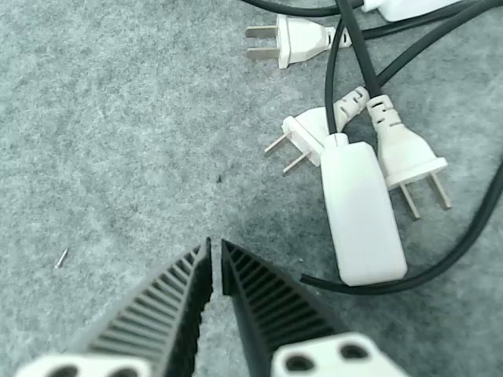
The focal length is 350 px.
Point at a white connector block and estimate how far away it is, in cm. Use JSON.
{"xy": [367, 243], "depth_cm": 11.6}
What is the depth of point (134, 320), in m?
0.09
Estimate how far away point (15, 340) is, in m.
0.16
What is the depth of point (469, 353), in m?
0.13
